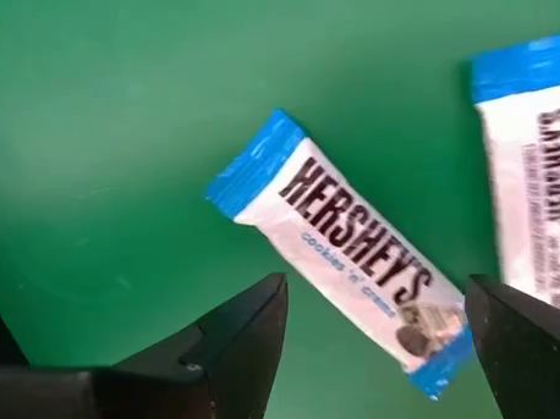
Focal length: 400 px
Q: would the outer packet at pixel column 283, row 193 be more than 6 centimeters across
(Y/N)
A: N
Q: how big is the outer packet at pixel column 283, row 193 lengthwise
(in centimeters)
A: 9.3
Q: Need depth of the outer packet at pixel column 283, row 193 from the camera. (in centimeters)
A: 11.2
